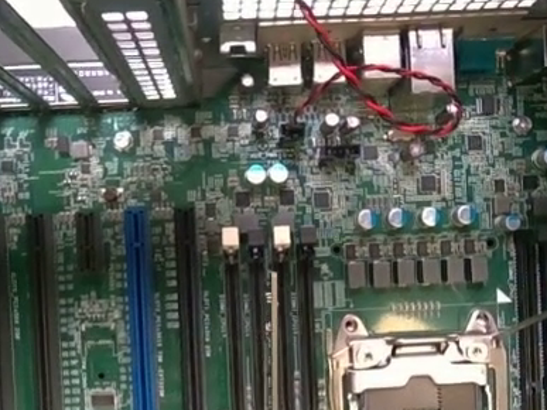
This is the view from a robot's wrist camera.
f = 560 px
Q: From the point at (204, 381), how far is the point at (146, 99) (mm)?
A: The distance is about 119 mm.
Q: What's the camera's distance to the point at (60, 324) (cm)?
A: It's about 22.8 cm away.
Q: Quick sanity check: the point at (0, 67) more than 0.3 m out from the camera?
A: no
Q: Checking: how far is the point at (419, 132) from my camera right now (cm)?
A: It's about 24.6 cm away.
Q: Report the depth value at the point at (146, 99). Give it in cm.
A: It's roughly 22.5 cm from the lens.
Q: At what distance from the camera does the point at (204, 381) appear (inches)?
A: I'd estimate 9.1 in.
